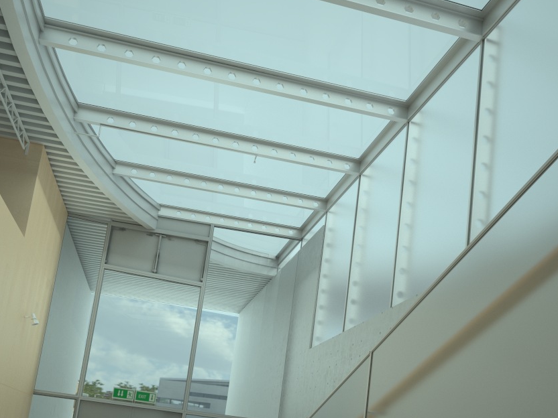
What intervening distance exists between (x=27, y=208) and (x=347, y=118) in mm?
4702

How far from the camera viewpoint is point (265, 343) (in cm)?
1163

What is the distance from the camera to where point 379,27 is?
6836 mm

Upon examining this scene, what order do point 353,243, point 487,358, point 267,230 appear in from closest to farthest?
point 487,358, point 353,243, point 267,230

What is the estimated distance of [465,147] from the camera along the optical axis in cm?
621

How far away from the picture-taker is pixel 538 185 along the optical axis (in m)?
2.06

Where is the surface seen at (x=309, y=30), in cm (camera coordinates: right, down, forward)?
(34, -187, 698)

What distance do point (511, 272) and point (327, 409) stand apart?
1.98 meters

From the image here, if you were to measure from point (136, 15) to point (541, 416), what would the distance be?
21.1 ft

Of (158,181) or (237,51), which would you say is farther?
(158,181)

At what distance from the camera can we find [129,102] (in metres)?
8.64

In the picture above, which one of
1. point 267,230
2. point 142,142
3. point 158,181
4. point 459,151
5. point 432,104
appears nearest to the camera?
point 459,151

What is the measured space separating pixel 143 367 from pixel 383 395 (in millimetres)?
8914

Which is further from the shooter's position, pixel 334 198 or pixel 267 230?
pixel 267 230

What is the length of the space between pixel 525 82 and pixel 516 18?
0.82 metres

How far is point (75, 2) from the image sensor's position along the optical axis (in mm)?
6912

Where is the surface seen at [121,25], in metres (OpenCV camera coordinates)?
(-1.74, -1.95, 7.18)

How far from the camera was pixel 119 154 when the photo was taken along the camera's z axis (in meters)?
10.2

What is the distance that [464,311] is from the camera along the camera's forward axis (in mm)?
2288

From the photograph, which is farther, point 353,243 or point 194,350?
point 194,350

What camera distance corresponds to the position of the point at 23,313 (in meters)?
8.77

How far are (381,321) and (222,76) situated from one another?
3.55 m

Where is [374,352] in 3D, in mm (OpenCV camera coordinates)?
(535, 781, 3095)
